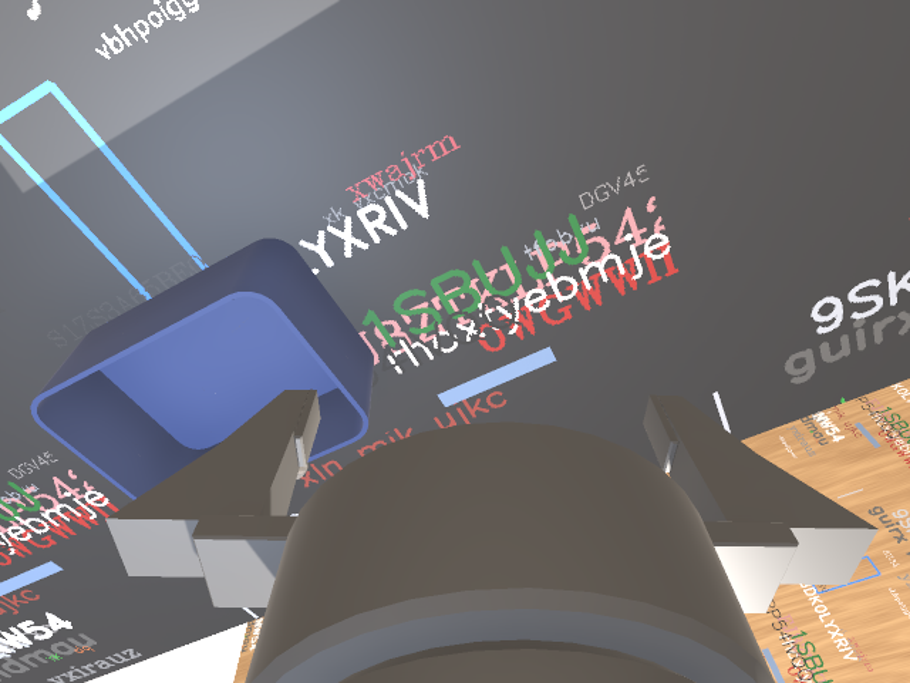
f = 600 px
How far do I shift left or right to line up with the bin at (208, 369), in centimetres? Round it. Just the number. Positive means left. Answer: 15
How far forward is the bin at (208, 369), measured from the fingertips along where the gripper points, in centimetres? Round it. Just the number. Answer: 15
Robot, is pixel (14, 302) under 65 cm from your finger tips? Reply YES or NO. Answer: YES
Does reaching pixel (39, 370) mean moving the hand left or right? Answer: left
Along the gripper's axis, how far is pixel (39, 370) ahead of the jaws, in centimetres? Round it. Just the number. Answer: 15
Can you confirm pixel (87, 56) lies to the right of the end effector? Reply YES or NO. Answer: NO
